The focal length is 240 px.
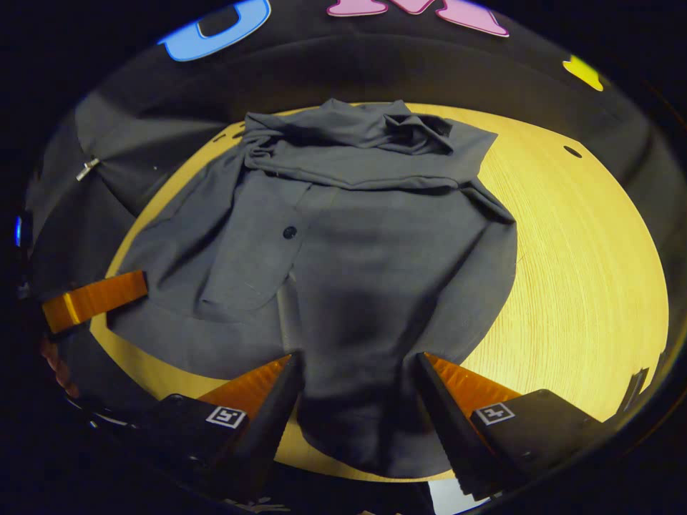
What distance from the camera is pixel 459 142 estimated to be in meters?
0.277

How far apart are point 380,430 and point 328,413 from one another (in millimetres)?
39

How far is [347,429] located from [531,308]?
0.193 m

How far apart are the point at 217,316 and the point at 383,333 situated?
14.1cm

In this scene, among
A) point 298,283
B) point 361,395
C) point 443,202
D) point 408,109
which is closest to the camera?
point 361,395

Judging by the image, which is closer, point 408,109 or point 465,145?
point 465,145

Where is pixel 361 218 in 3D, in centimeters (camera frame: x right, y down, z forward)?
(1.9, -4.6, 23.3)

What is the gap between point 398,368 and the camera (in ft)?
0.463

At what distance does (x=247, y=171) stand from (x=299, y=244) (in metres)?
0.196

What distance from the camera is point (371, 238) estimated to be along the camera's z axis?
217mm

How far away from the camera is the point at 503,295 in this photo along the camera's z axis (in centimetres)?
15.6

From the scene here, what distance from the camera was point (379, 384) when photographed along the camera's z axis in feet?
0.446

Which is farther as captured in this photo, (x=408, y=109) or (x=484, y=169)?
(x=408, y=109)

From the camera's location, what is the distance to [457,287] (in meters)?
0.162

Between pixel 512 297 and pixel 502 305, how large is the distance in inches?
1.00

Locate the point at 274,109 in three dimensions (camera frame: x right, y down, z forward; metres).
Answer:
(-0.207, -0.488, 0.514)

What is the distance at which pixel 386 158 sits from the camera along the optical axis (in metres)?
0.287

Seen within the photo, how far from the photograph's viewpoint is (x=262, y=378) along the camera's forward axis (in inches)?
4.12

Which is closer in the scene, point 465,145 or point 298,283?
point 298,283

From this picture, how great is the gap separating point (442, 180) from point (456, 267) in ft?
0.354

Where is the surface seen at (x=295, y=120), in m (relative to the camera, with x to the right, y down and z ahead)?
(-0.076, -0.238, 0.288)

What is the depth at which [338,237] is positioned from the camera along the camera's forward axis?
0.219 meters

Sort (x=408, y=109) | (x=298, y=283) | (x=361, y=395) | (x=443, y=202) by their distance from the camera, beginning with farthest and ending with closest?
(x=408, y=109) > (x=443, y=202) > (x=298, y=283) > (x=361, y=395)
